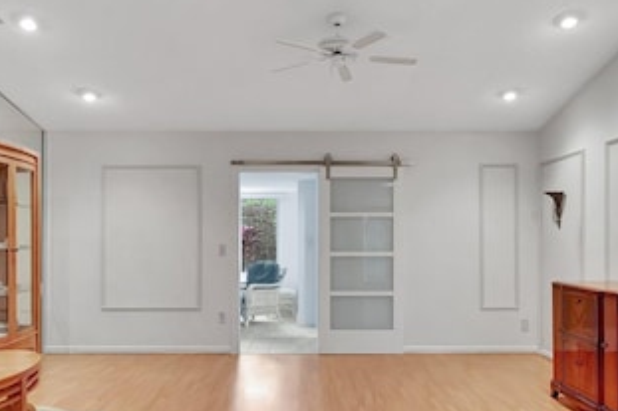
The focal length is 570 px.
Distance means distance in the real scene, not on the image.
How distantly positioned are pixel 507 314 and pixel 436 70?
2860 millimetres

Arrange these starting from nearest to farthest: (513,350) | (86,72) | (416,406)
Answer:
(416,406) < (86,72) < (513,350)

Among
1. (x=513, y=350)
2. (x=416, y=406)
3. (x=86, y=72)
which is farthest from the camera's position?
(x=513, y=350)

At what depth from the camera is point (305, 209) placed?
9081mm

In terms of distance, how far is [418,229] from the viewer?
6.22m

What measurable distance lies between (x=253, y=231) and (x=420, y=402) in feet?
22.4

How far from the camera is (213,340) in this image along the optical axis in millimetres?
6164

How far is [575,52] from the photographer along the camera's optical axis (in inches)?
183

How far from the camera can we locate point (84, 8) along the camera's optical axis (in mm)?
4031

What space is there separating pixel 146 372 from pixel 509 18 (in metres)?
4.31

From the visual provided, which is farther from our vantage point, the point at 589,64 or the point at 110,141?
the point at 110,141

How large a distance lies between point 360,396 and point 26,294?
2964 mm

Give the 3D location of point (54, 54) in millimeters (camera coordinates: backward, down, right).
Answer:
(-4629, -1198, -2039)

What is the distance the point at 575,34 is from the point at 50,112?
4817mm

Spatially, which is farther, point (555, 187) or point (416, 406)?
point (555, 187)

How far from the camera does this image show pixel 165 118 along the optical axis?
19.4 ft

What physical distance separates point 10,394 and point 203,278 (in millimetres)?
3148

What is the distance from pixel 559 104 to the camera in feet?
18.4

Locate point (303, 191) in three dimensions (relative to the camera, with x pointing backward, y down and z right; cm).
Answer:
(-911, -20, -9)

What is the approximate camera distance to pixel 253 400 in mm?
4374

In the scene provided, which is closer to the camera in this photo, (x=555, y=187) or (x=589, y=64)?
(x=589, y=64)

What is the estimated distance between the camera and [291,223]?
10.2m

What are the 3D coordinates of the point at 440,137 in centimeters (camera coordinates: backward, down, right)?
(-628, -72, 144)
